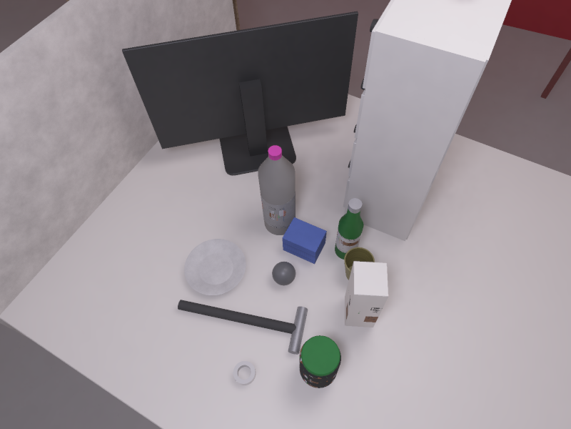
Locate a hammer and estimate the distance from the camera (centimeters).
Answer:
(255, 320), 106.6 centimeters

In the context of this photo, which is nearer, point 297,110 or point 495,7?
point 495,7

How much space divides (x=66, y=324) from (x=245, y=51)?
2.642 ft

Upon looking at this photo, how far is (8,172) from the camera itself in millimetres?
965

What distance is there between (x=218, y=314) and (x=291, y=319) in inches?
7.08

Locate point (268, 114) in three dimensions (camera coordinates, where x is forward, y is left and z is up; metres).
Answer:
(1.250, 0.050, 0.283)

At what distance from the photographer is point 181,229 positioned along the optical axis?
123.1cm

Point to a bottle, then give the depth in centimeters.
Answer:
[349,229], 104.2 centimeters

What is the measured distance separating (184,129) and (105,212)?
1.088 feet

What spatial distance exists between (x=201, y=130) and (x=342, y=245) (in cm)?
51.3

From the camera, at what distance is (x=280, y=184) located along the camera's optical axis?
1012 millimetres

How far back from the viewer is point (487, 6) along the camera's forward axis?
0.755 m

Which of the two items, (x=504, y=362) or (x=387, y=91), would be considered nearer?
(x=387, y=91)

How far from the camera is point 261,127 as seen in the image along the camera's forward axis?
1250mm

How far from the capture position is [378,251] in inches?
46.50

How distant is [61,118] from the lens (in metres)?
1.030

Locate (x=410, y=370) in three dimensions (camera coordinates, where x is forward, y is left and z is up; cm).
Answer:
(102.1, -29.1, -36.2)

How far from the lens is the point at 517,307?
3.582 feet

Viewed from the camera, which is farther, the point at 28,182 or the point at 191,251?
the point at 191,251
